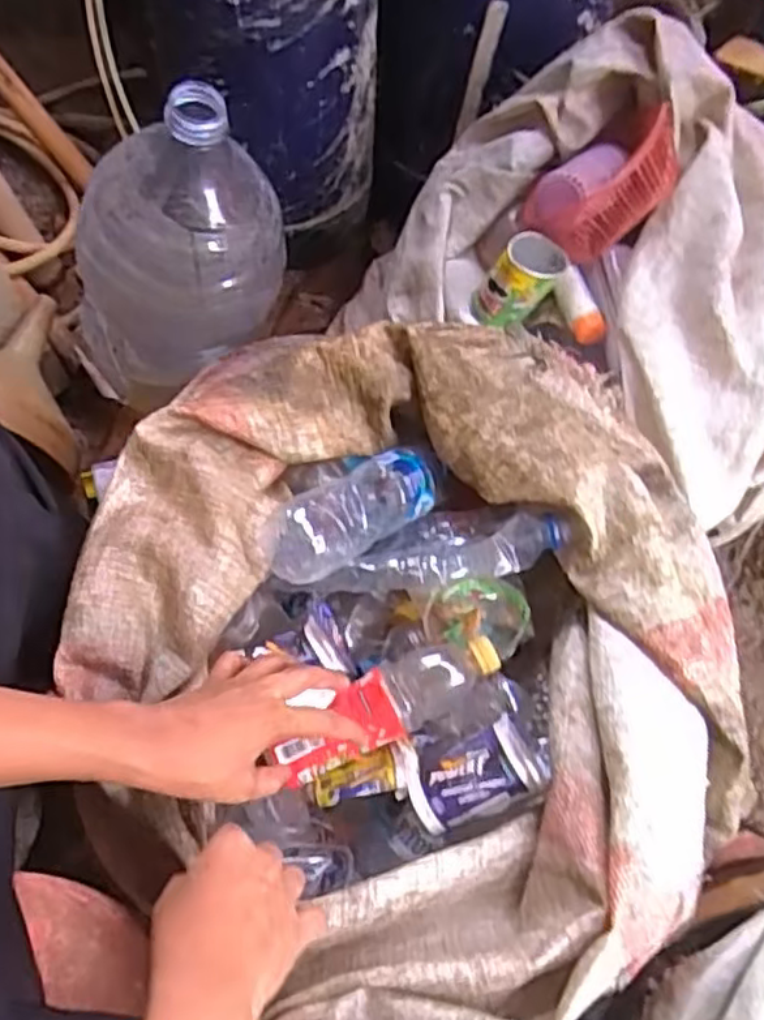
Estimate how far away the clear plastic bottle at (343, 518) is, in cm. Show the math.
Edge pixels: (268, 564), (429, 461)
True size ≈ 15.7 cm
Size in the image = √((429 − 268)² + (564 − 461)²) = 191 px
Focal length ≈ 830 px
Distance = focal length × true size ÷ size in the image = 830 × 15.7 ÷ 191 = 68.2 cm
